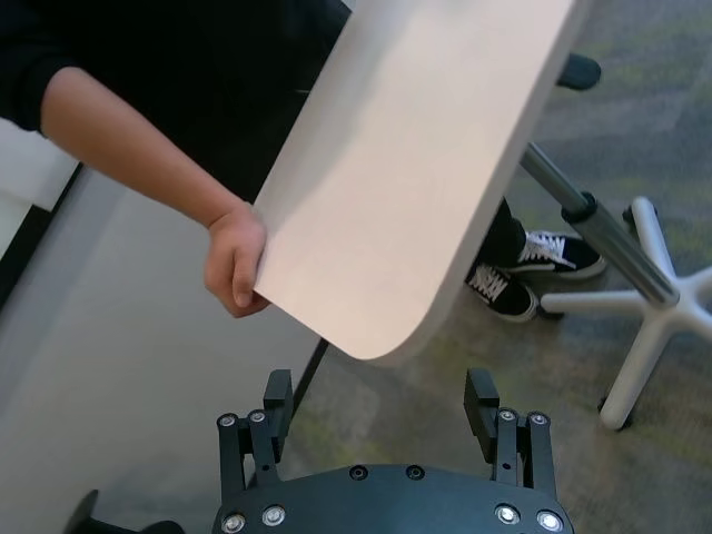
### Tell me the distance from the camera to pixel (x=652, y=118).
[A] 1.063 m
[B] 1.568 m
[C] 0.721 m
[D] 2.314 m
A

### Give me the range from the camera to pixel (x=147, y=20).
[A] 0.517 m
[B] 0.281 m
A

### What's the range from the camera to pixel (x=237, y=180)?
[A] 0.711 m
[B] 0.085 m
[C] 0.351 m
[D] 0.173 m
A

### Is the separation between pixel (x=537, y=275) and the camera under 2.7 m?
[A] No
[B] Yes
B

### Estimate depth: pixel (x=176, y=275).
[A] 1.380 m
[B] 0.683 m
A

### Find the distance between pixel (x=176, y=181) and the camera.
[A] 0.254 m
[B] 0.471 m
B

### how far between pixel (x=237, y=180) and pixel (x=147, y=20)
[A] 0.254 m
[B] 0.378 m
[C] 0.170 m
[D] 0.114 m
A

### I'd like the distance from the camera to pixel (x=297, y=183).
[A] 0.858 m
[B] 1.507 m
[C] 0.488 m
C

